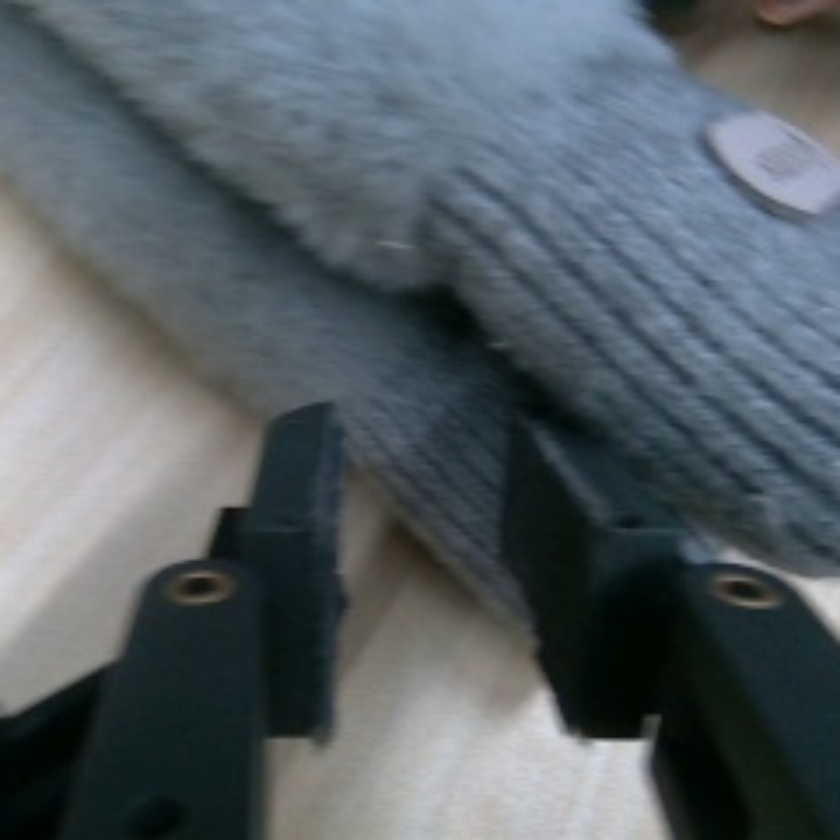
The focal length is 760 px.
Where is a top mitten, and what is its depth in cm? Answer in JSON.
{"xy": [467, 138], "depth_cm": 10.8}
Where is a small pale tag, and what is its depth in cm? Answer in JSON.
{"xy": [782, 166], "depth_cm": 11.0}
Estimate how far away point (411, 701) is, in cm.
13.5
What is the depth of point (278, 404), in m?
0.138
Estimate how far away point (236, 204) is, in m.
0.137
